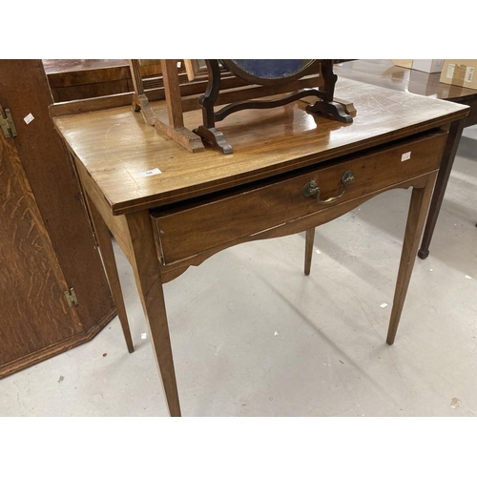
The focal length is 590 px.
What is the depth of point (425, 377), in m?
1.92
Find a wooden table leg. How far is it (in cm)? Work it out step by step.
Location: (153, 300)
Opposite edges: (135, 213), (176, 415)
Size in the image = sqrt((176 - 135)^2 + (415 - 213)^2) = 206 px
Real size ≈ 46.1 cm
Depth = focal length * real size / size in the image = 590 * 46.1 / 206 = 132.0 cm
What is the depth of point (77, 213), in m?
1.90
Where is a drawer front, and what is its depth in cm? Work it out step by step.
Location: (289, 198)
Opposite edges: (157, 241), (444, 144)
Size in the image = sqrt((444 - 157)^2 + (241 - 144)^2) = 303 px
Real size ≈ 70.3 cm
Depth = focal length * real size / size in the image = 590 * 70.3 / 303 = 136.9 cm
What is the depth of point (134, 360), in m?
2.04
